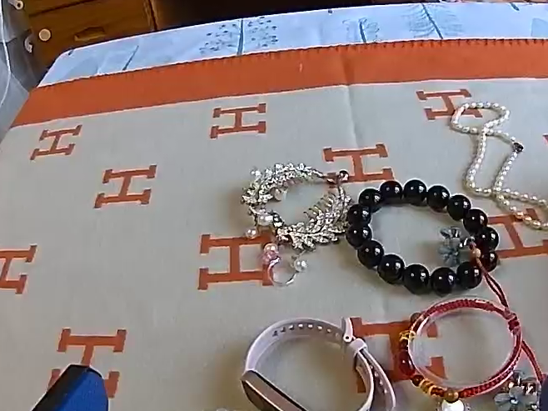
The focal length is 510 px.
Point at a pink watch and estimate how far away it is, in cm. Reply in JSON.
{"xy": [281, 410], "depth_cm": 22.0}
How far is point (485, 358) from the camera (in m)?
0.251
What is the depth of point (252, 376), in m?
0.231
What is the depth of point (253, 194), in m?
0.348
